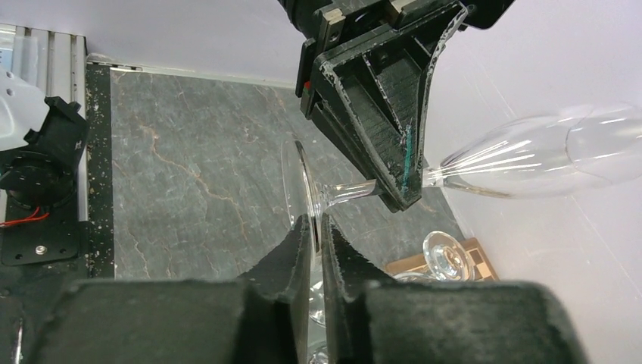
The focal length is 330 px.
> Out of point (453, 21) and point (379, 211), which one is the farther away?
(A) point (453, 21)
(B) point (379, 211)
(B)
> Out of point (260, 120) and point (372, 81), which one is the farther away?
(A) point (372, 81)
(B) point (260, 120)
(B)
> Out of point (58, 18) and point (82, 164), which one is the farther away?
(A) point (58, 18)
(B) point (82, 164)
(A)
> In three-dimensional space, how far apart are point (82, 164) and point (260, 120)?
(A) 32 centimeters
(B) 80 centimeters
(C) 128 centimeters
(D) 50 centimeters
(A)
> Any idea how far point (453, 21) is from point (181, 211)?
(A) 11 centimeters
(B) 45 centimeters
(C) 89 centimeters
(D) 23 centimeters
(B)
